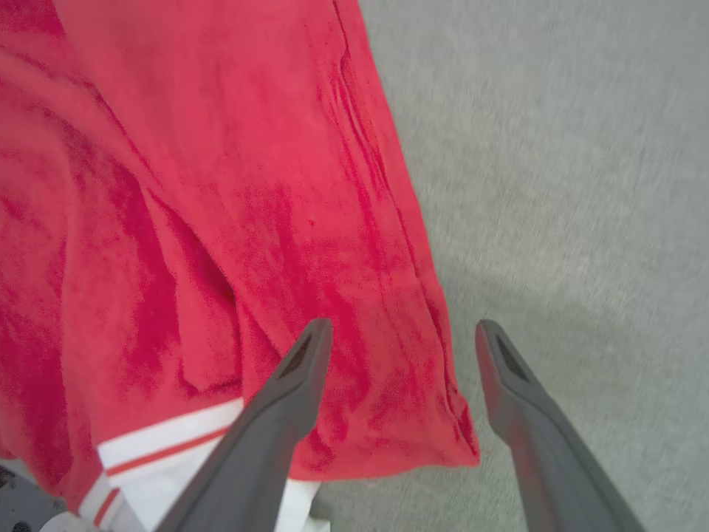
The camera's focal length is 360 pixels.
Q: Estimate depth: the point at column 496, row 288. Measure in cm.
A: Looks like 16.5 cm.
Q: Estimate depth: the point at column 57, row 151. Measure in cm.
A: Looks like 18.7 cm.
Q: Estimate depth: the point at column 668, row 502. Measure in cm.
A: Looks like 14.3 cm.
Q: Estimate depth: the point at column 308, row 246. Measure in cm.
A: Looks like 16.9 cm.
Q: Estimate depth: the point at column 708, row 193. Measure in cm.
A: Looks like 16.6 cm.
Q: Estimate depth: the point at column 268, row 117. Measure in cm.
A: Looks like 18.0 cm.
